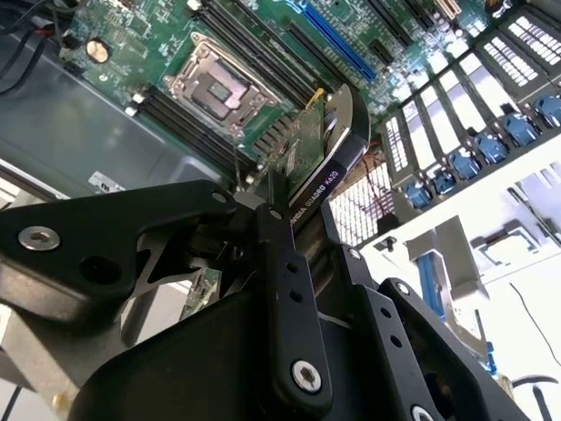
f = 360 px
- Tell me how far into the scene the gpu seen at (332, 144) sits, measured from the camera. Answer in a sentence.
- Looking through the camera, the gpu seen at (332, 144) is about 12.8 centimetres away.
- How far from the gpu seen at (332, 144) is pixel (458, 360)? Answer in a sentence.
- A straight line from pixel (458, 360) to the gpu seen at (332, 144) would be 7.7 centimetres long.
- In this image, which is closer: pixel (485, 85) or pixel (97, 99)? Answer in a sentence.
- When pixel (485, 85) and pixel (97, 99) are compared by distance to the camera, the closer is pixel (485, 85).
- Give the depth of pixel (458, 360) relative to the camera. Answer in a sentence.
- Seen from the camera, pixel (458, 360) lies at a depth of 8.8 centimetres.
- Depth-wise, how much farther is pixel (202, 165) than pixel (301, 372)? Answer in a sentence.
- The front-to-back separation from pixel (301, 372) back to pixel (202, 165) is 37.0 centimetres.
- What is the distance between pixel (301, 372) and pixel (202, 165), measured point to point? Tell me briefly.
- Pixel (301, 372) and pixel (202, 165) are 39.2 centimetres apart.
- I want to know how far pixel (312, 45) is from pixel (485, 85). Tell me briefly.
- The estimated distance from pixel (485, 85) to pixel (312, 45) is 15.0 centimetres.
